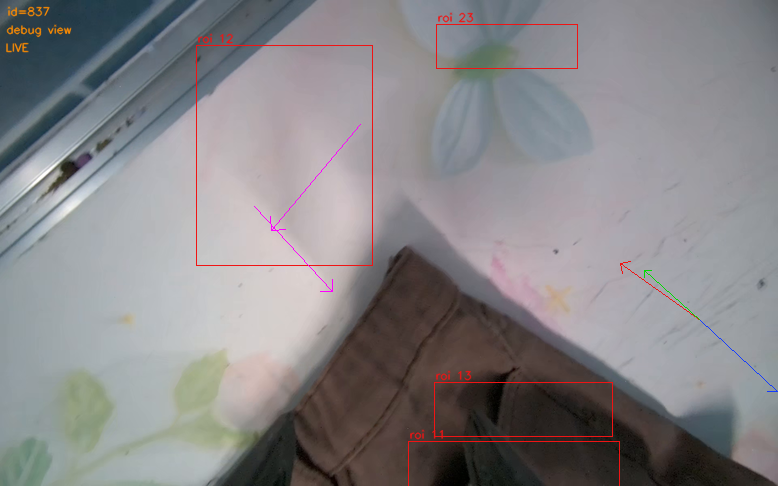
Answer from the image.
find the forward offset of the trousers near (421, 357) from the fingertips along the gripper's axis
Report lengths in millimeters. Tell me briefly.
The trousers near (421, 357): 48 mm.

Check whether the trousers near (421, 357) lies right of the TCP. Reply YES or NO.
YES.

